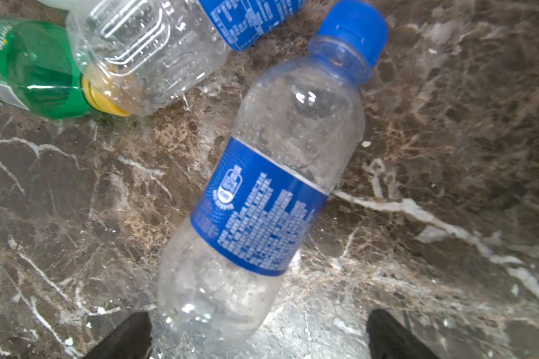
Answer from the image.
If the camera pans steadily, which direction, left or right, keeps the green bottle at (4, 57) in view the longest?
left
If the image is given a quarter turn counterclockwise, would the blue-capped bottle at (270, 173) end up above or below the green bottle at (4, 57)?
above
